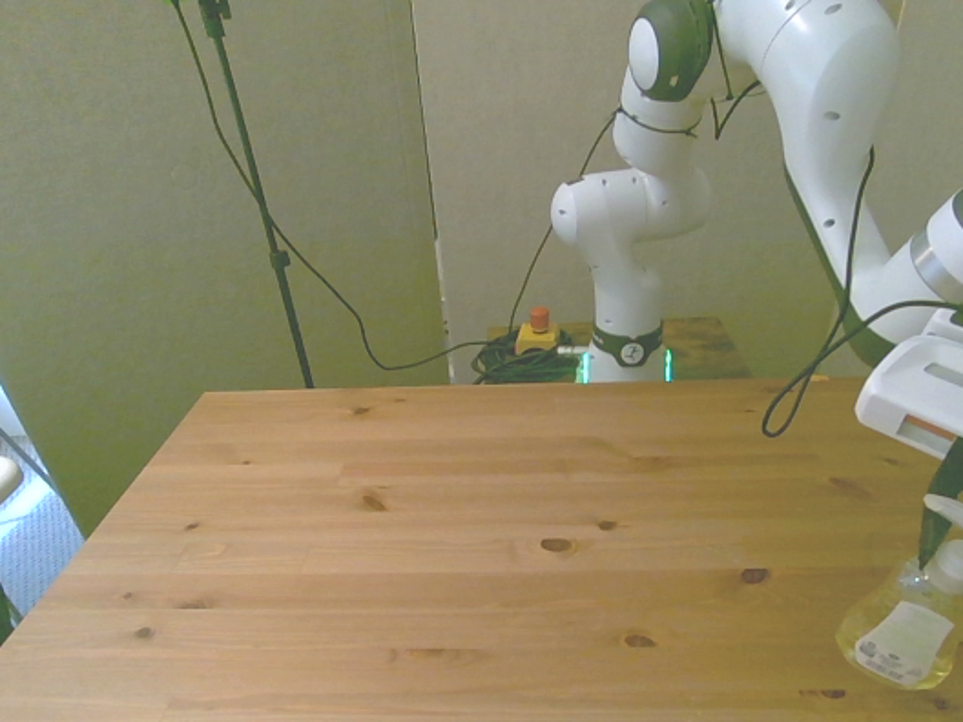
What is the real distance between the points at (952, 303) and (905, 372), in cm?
9.5
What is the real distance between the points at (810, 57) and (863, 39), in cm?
4.2
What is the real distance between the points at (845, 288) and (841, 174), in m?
0.108
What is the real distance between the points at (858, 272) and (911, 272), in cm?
8.2
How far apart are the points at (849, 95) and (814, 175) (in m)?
0.071
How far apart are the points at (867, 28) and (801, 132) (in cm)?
9.1
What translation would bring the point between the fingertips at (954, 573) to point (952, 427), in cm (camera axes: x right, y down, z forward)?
3.1, -8.7, 5.3
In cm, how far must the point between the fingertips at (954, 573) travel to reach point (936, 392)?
13.5
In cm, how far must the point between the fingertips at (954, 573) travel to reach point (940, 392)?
13.6
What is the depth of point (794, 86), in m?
0.646
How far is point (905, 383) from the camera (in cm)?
50.1
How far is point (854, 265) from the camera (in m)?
0.651
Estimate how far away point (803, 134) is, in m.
0.656
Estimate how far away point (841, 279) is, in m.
0.659
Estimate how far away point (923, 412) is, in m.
0.484
